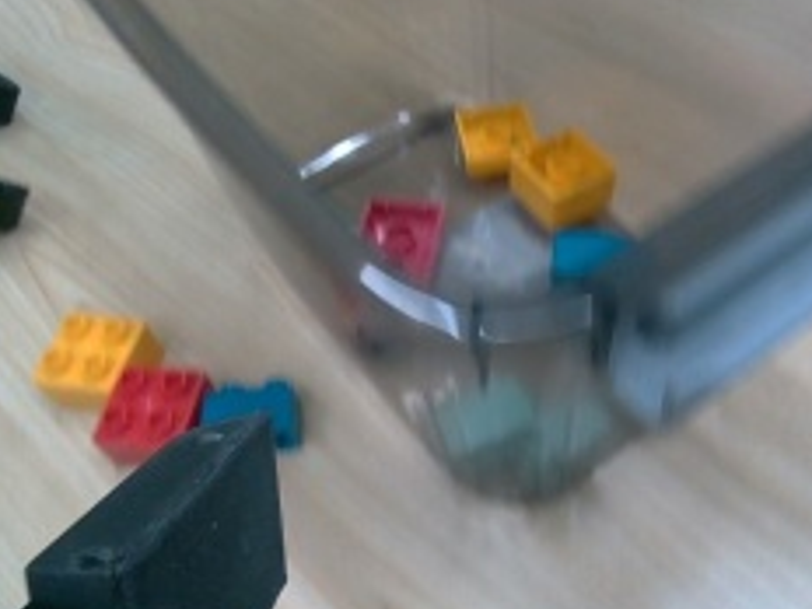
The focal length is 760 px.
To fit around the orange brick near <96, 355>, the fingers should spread 4.3 centimetres.
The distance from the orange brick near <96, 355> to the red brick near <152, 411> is 3.5 centimetres.
